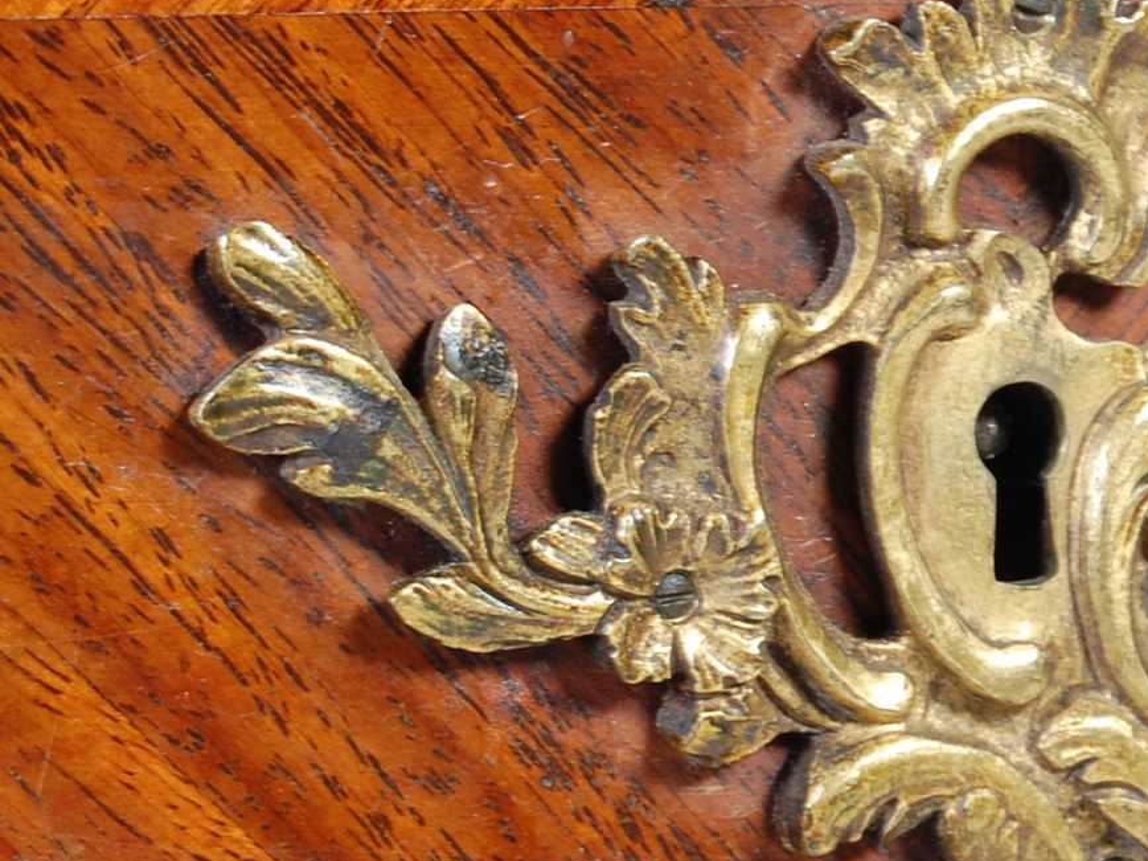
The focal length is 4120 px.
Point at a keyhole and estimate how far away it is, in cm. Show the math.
Position in the image: (1020, 478)
Endpoints: (1019, 382), (1023, 582)
Span in the image = √((1023 - 1019)² + (582 - 382)²) = 200 px
Actual span ≈ 1.5 cm
Depth = focal length · actual span / span in the image = 4120 · 1.5 / 200 = 30.9 cm
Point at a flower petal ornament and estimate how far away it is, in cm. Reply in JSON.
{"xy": [991, 446], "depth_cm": 31.8}
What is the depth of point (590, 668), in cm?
30.9
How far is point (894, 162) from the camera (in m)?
0.301
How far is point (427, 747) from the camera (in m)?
0.307
